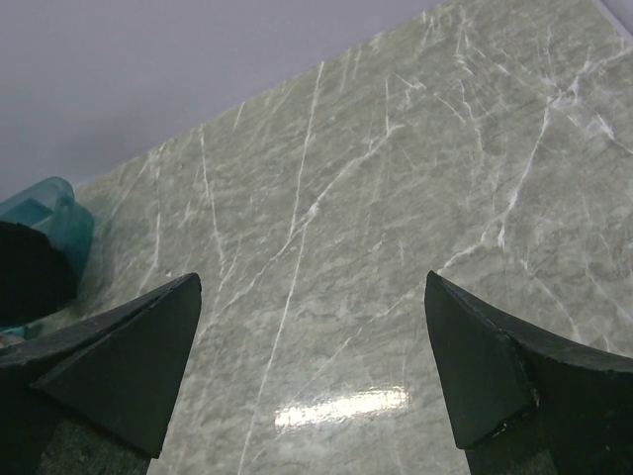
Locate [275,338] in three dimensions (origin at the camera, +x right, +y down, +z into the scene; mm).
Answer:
(-54, 112, 422)

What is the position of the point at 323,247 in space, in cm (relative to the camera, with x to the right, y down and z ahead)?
(-0.1, 1.4, 44.7)

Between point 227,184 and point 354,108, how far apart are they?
0.213 meters

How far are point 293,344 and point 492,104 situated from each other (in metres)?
0.343

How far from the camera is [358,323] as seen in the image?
38.7 cm

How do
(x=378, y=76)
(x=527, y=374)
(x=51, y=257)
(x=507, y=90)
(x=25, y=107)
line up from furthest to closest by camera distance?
(x=25, y=107) → (x=51, y=257) → (x=378, y=76) → (x=507, y=90) → (x=527, y=374)

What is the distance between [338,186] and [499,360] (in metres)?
0.405

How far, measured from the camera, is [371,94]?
20.70 inches

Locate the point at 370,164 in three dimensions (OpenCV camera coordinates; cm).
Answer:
(5.5, -8.6, 47.1)

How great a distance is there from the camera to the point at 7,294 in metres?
0.508

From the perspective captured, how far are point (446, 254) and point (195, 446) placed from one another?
0.328 meters

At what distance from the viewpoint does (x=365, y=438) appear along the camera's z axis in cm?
33.7

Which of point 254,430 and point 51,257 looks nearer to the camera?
point 254,430

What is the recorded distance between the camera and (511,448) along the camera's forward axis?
0.080 m

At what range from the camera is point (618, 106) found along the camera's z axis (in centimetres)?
36.7

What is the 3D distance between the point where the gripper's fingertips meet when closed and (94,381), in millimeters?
81

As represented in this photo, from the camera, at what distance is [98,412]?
0.273 ft

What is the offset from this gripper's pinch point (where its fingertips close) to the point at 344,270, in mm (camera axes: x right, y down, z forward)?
(27, 19, 272)

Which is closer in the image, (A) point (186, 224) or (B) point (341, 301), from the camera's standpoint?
(B) point (341, 301)

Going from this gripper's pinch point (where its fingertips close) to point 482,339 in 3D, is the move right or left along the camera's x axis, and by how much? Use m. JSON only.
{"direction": "right", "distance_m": 0.043}

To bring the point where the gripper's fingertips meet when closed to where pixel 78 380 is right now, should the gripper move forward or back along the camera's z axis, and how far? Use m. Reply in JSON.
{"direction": "back", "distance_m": 0.072}

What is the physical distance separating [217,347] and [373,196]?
253 mm

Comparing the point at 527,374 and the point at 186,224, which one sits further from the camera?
the point at 186,224

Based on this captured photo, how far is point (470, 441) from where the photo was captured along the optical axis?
101 mm

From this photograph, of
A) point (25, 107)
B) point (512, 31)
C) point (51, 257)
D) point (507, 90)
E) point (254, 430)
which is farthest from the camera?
point (25, 107)

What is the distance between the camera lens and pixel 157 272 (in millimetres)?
559

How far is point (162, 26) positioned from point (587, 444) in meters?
0.643
